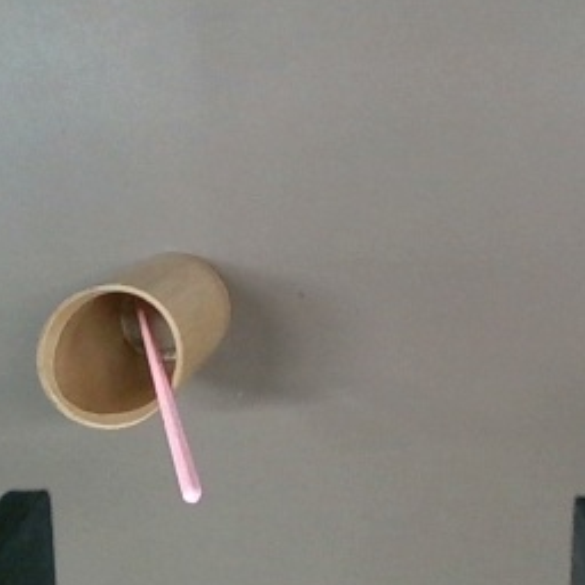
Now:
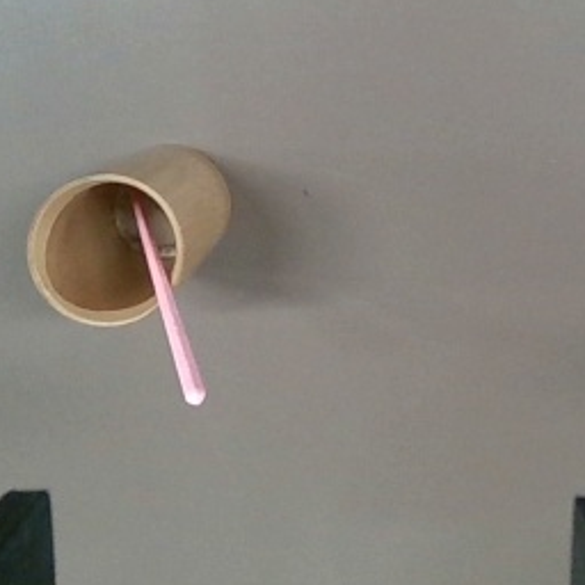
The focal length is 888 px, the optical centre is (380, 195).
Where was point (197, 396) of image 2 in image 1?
[194, 495]
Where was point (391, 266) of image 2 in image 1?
[384, 363]
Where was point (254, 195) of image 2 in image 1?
[252, 299]
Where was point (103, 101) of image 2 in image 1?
[109, 213]
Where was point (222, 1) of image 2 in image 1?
[220, 117]
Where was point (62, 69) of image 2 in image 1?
[71, 184]
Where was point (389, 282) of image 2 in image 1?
[383, 379]
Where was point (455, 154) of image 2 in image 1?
[442, 254]
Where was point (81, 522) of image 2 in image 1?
out of view
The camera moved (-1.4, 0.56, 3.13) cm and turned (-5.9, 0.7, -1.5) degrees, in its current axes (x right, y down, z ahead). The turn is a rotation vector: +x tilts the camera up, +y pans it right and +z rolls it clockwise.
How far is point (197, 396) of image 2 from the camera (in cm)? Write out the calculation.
In image 1: (194, 495)
Lens distortion: small
Corrected for the turn = (194, 495) rotated by (5.9, -0.7, 1.5) degrees = (182, 392)
Parallax in x = 182 − 197 = -15 px
Pixels from centre = 182 − 380 = -198 px
Depth = (focal length × move right − pixels from centre × move ahead) ÷ parallax = (888 × (-1.4) − (-198) × 3.13) ÷ (-15) = (-1243.2 − (-619.74)) ÷ (-15) = -623.46 ÷ (-15) = 41.6 cm
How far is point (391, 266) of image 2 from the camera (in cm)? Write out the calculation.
In image 1: (384, 363)
Lens distortion: small
Corrected for the turn = (384, 363) rotated by (5.9, -0.7, 1.5) degrees = (370, 270)
Parallax in x = 370 − 391 = -21 px
Pixels from centre = 370 − 380 = -10 px
Depth = (focal length × move right − pixels from centre × move ahead) ÷ parallax = (888 × (-1.4) − (-10) × 3.13) ÷ (-21) = (-1243.2 − (-31.3)) ÷ (-21) = -1211.9 ÷ (-21) = 57.7 cm
